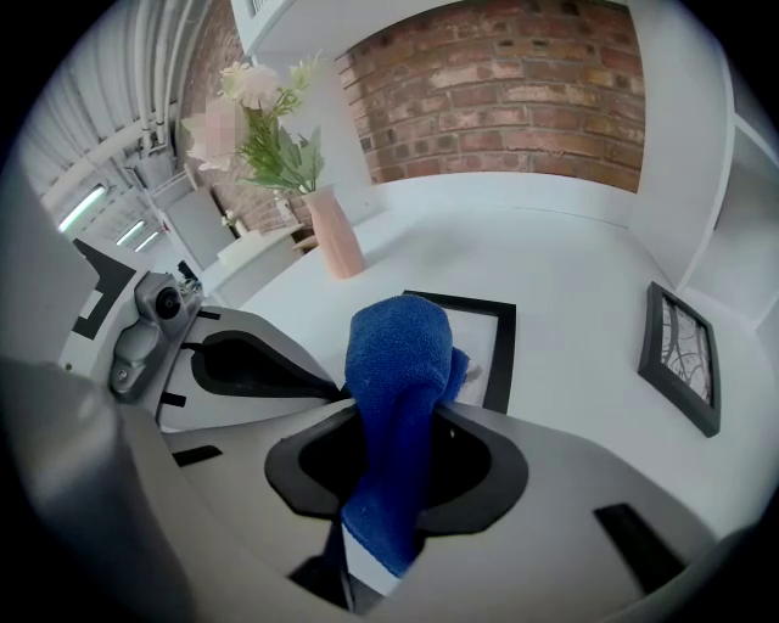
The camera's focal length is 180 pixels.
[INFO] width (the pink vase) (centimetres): 5
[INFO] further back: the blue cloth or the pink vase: pink vase
